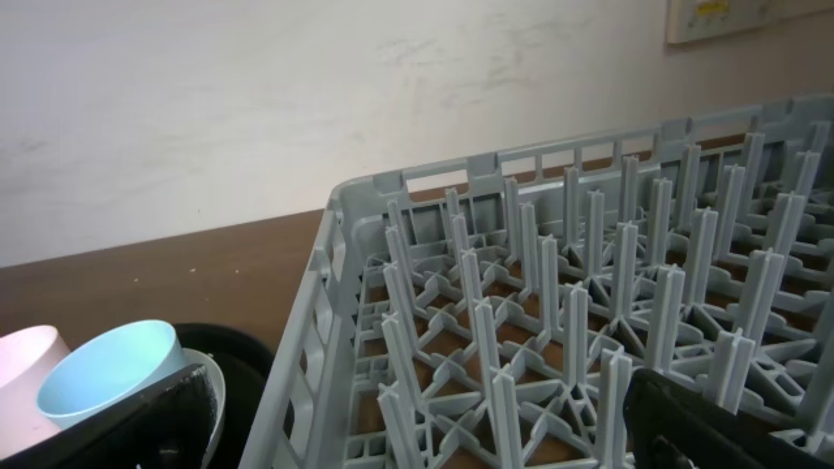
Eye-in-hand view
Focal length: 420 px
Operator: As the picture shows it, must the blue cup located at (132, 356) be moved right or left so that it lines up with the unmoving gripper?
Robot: right
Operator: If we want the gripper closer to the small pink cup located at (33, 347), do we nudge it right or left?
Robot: left
